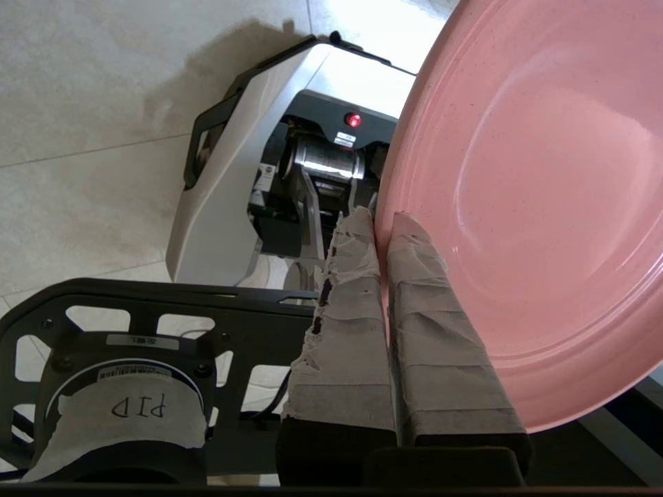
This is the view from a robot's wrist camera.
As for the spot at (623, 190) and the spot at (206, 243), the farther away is the spot at (206, 243).
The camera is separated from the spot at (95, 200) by 1.129 m.
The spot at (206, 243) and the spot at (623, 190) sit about 0.892 m from each other.
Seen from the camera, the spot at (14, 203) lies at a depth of 1.090 m.
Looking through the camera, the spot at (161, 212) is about 1.180 m away.
